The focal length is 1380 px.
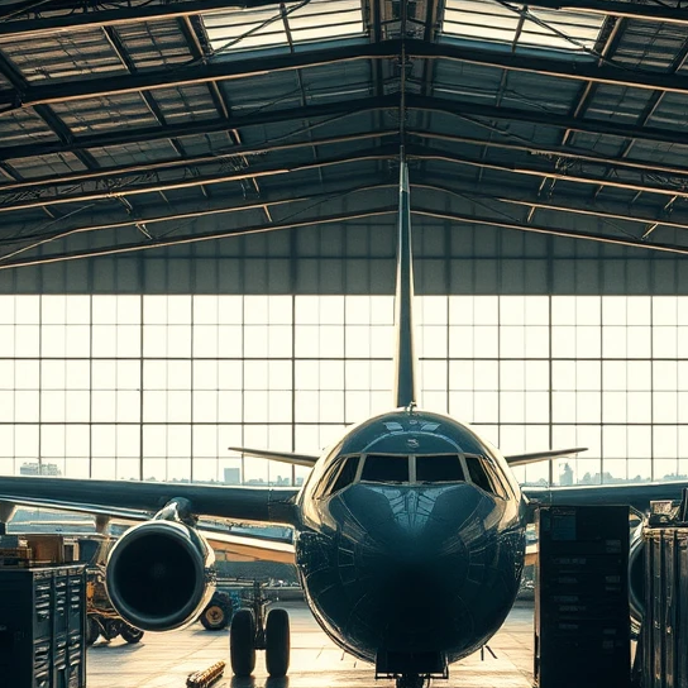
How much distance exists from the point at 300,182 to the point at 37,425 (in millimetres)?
12644

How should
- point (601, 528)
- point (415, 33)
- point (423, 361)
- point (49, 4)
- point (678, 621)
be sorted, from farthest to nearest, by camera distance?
1. point (423, 361)
2. point (415, 33)
3. point (49, 4)
4. point (601, 528)
5. point (678, 621)

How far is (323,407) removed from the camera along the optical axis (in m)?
49.1

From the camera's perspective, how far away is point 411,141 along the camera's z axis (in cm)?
4531

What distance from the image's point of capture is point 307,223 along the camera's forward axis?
49.0 metres

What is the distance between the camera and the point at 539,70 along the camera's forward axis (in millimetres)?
35186

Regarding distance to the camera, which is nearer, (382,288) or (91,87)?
(91,87)

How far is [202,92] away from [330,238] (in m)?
12.0

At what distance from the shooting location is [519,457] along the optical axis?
23578 millimetres

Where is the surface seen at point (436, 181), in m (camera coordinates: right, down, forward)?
(3.31, -5.76, 49.23)

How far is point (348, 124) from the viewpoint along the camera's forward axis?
45.4m

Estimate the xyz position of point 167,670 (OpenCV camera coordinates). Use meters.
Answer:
(-3.38, 6.27, 26.44)

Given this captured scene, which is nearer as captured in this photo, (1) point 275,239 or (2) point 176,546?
(2) point 176,546

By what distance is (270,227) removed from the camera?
48952 mm

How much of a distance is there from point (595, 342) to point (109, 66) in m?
21.5

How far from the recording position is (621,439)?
160ft

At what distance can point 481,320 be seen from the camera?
1957 inches

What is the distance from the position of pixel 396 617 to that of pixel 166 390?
3617 cm

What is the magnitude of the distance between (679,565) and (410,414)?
11.8 feet

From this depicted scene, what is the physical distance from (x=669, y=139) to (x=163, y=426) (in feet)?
66.6

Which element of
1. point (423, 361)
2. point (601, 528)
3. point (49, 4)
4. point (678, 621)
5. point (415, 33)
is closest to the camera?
point (678, 621)

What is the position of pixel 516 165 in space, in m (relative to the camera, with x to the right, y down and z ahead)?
(5.55, -5.74, 44.44)

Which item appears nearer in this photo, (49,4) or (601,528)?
(601,528)
